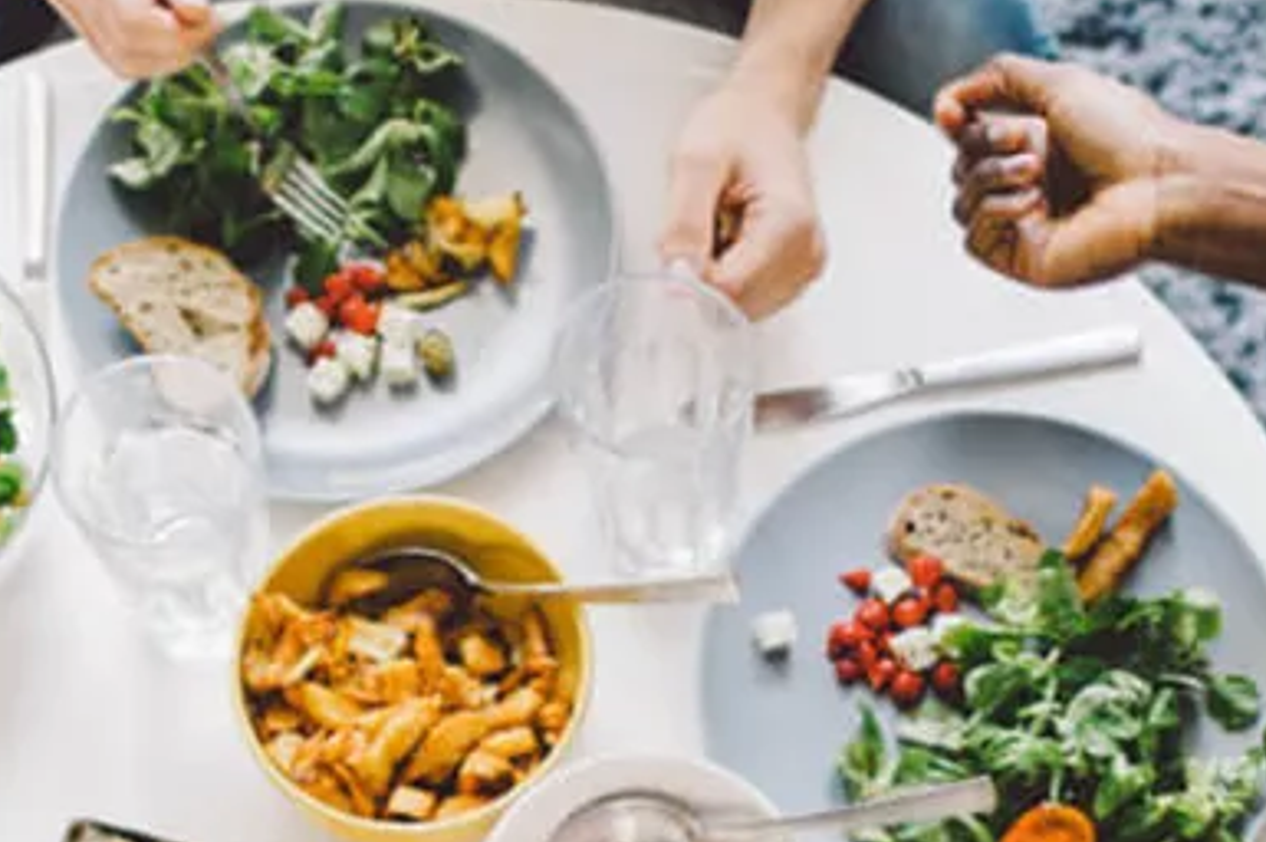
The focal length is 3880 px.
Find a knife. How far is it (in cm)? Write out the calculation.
Pixel: (948, 376)
Edges: (757, 412), (1139, 340)
Apparent size = sqrt((1139 - 757)**2 + (412 - 340)**2) = 389 px
Physical size ~ 17.6 cm
Distance = focal length * physical size / apparent size = 3880 * 17.6 / 389 = 175.5 cm
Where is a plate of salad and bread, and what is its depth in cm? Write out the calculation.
Pixel: (1011, 689)
Edges: (748, 531), (1261, 833)
Apparent size = sqrt((1261 - 748)**2 + (833 - 531)**2) = 595 px
Physical size ~ 25.7 cm
Distance = focal length * physical size / apparent size = 3880 * 25.7 / 595 = 167.6 cm
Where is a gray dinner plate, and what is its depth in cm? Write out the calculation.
Pixel: (853, 537)
Edges: (708, 741), (1234, 531)
Apparent size = sqrt((1234 - 708)**2 + (741 - 531)**2) = 566 px
Physical size ~ 24.9 cm
Distance = focal length * physical size / apparent size = 3880 * 24.9 / 566 = 170.7 cm
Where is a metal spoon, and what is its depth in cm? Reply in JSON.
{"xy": [679, 833], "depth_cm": 160.4}
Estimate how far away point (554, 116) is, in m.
1.832
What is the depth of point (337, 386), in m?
1.771
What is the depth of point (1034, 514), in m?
1.725
